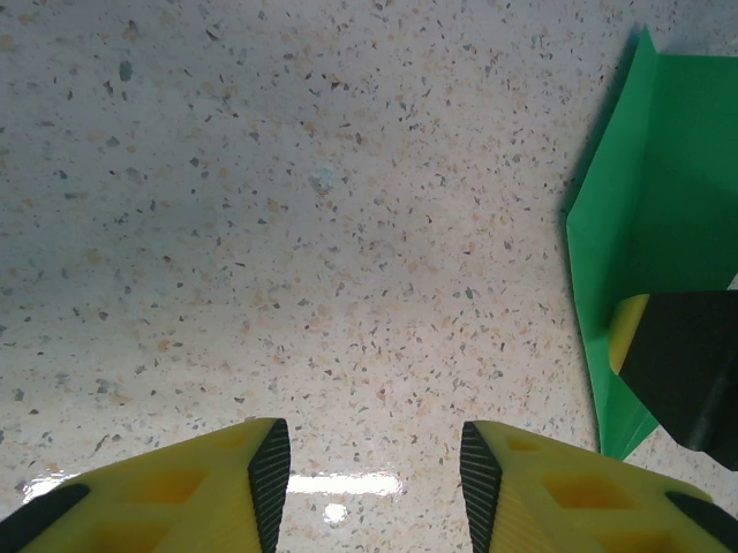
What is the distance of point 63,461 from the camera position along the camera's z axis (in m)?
0.127

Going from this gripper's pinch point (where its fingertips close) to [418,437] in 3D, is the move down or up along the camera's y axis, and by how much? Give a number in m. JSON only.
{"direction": "down", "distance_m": 0.029}

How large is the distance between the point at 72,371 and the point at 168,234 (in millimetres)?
47

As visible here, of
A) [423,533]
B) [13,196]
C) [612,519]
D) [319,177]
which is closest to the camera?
[612,519]

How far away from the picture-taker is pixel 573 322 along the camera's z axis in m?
0.203

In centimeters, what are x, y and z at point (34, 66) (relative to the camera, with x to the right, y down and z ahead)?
(-8.7, -5.5, 11.6)

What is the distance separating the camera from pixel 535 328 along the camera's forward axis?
194mm

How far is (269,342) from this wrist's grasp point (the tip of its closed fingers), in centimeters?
6.6

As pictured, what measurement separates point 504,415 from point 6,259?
0.599ft

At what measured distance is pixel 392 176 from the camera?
160 mm

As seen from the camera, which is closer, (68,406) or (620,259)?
(68,406)

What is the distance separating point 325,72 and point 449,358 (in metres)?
0.114

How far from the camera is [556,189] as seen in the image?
19.2 centimetres

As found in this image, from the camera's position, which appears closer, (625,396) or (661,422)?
(661,422)

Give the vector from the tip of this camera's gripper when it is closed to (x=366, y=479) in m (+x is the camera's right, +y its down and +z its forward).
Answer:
(-0.002, 0.042, 0.074)

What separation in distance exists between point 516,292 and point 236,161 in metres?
0.121

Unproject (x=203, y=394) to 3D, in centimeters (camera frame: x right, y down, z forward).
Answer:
(-5.2, 3.7, 14.1)

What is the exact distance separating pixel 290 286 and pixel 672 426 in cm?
14.5

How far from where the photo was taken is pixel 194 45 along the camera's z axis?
13.0cm

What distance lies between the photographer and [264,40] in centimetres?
13.8

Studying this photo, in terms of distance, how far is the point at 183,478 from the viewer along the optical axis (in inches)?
2.74

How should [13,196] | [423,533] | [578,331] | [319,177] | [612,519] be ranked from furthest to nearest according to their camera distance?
[578,331], [423,533], [319,177], [13,196], [612,519]

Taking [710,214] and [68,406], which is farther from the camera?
[710,214]

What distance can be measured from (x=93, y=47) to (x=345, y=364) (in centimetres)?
12.1

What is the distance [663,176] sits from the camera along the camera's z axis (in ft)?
0.684

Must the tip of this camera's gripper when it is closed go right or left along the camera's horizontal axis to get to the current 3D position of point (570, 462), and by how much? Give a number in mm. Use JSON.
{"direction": "right", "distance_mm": 30}

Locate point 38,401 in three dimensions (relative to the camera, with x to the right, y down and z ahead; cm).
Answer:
(-9.1, 3.5, 12.3)
